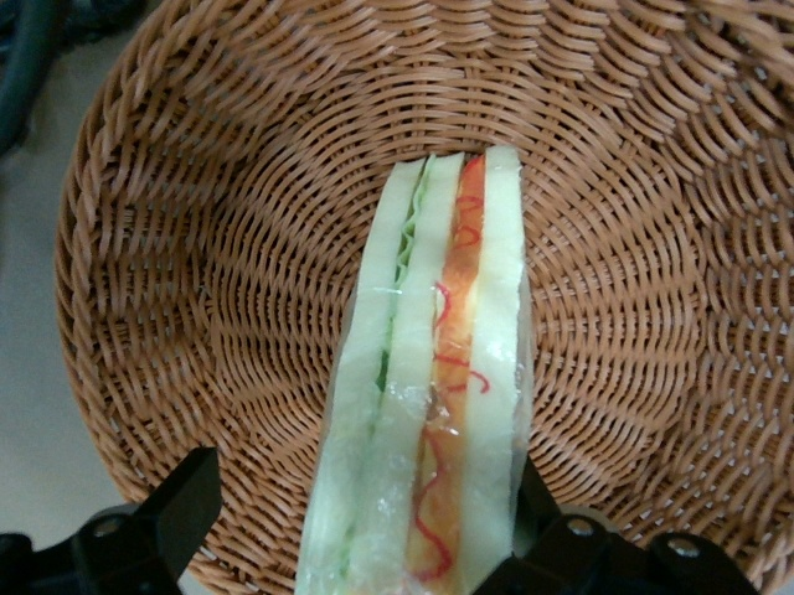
Gripper needs to line up with the sandwich located at <433, 372>. Right or left?
right
Moving the basket located at <223, 248> horizontally to reach the sandwich located at <433, 372>: right or left?
right
If the basket located at <223, 248> were slid to the sandwich located at <433, 372>, which way would it move in the image, down or up?
down
Relative to the basket located at <223, 248>, is the sandwich located at <433, 372> closer to or farther from the camera?
closer
